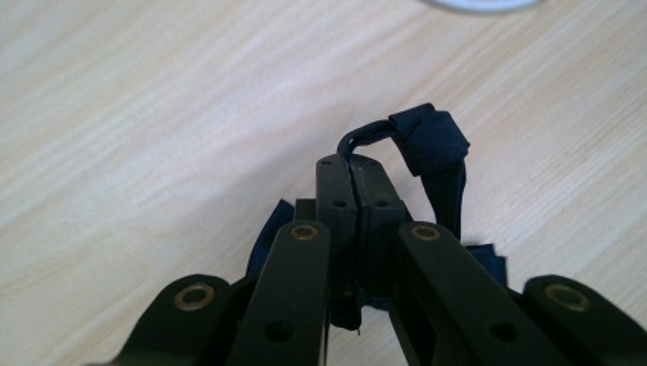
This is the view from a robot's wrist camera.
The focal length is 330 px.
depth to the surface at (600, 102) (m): 0.171
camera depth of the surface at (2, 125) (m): 0.160
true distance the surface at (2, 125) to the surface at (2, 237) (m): 0.054
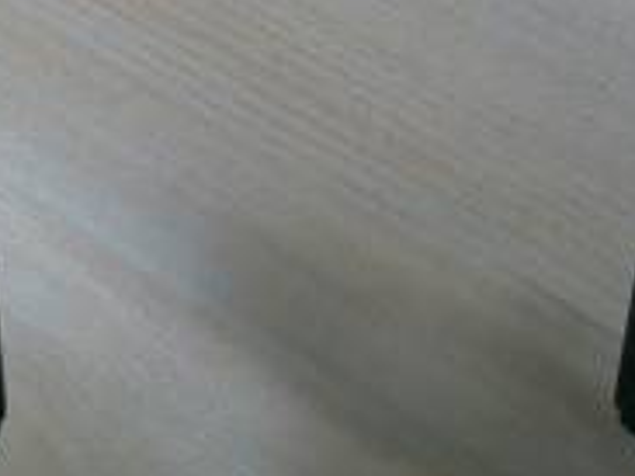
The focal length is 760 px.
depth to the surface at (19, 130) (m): 0.137
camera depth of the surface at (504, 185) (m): 0.124
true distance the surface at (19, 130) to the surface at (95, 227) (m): 0.024
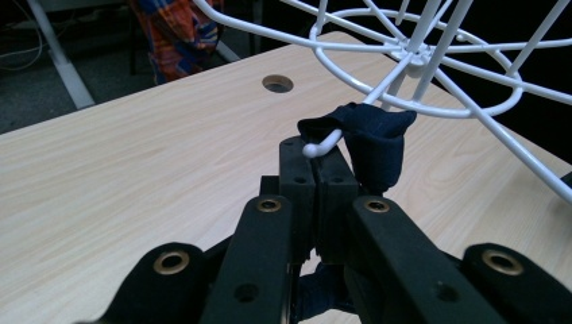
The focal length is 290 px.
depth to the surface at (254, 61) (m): 0.505
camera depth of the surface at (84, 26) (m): 1.731
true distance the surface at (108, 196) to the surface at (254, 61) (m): 0.321
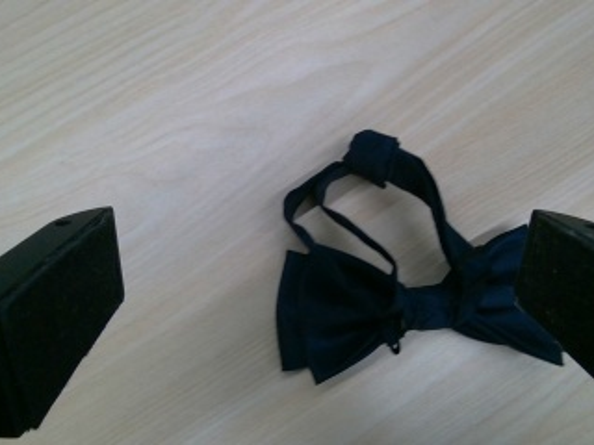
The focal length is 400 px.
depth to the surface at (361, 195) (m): 0.178
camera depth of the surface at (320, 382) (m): 0.155
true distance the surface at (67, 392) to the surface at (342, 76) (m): 0.182
